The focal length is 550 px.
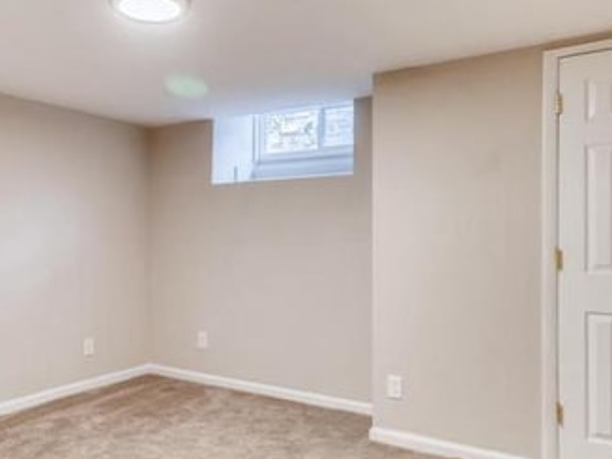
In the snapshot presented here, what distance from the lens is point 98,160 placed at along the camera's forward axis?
4160mm

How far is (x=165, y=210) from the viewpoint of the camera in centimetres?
458

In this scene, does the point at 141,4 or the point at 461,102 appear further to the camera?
the point at 461,102

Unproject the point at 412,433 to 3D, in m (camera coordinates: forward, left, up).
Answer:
(3.09, -0.57, -1.13)

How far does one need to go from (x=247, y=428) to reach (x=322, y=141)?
2.11m

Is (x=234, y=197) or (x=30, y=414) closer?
(x=30, y=414)

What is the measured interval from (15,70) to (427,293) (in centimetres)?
260

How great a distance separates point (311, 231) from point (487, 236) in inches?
53.9

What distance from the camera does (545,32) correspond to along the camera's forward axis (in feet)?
8.80

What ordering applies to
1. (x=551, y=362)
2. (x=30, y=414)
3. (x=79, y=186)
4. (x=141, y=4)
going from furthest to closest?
1. (x=79, y=186)
2. (x=30, y=414)
3. (x=551, y=362)
4. (x=141, y=4)

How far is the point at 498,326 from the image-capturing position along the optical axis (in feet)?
9.50

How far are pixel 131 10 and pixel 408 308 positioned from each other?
2.05 meters

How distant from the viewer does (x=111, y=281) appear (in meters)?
4.29

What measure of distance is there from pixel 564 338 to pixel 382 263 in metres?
0.96

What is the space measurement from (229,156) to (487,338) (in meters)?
2.44

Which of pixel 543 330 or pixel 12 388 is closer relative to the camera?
pixel 543 330

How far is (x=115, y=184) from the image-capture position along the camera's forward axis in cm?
432

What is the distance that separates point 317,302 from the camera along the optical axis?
12.9 feet

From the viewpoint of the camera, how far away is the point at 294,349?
401 cm

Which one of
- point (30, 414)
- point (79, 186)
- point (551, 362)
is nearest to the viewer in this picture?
point (551, 362)

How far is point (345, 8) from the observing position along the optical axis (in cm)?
233

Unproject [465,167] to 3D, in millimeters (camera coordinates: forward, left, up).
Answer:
(3001, -816, 320)

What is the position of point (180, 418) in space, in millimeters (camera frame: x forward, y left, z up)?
(3442, 812, -1214)
